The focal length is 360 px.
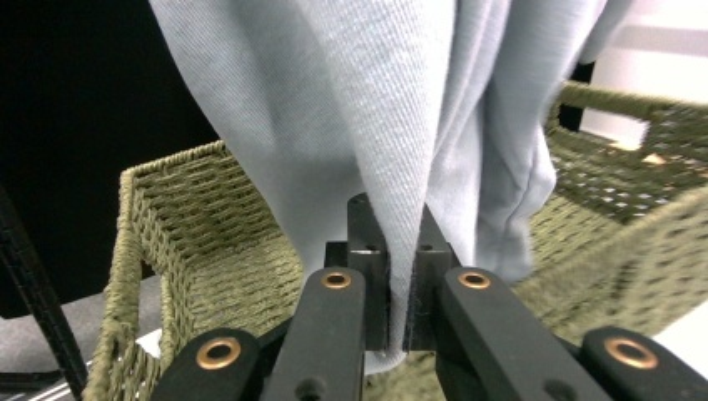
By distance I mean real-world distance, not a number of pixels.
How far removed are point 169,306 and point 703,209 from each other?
30.6 centimetres

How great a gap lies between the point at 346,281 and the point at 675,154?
299 millimetres

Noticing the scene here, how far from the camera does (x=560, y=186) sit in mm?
347

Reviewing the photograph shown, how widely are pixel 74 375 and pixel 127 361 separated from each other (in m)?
0.08

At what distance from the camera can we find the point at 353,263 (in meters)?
0.08

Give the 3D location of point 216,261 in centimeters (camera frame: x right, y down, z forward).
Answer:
(-13.0, 5.8, 34.5)

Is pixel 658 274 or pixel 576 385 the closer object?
pixel 576 385

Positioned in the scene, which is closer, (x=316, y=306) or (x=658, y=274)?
(x=316, y=306)

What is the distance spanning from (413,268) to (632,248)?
13.4 centimetres

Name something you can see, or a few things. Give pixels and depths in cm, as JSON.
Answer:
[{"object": "basket", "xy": [209, 226], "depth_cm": 33.5}, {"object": "garment", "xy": [376, 107], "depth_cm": 7.2}]

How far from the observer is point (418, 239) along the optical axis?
8.4cm

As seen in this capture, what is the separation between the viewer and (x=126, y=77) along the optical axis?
2.294 feet

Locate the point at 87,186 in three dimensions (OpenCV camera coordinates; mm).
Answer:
(-532, -28, 721)

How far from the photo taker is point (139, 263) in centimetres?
21.9

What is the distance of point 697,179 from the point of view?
0.814 ft

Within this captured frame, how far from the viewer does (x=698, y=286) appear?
218mm

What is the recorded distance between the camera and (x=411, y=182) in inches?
3.10

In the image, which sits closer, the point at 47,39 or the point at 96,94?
the point at 47,39
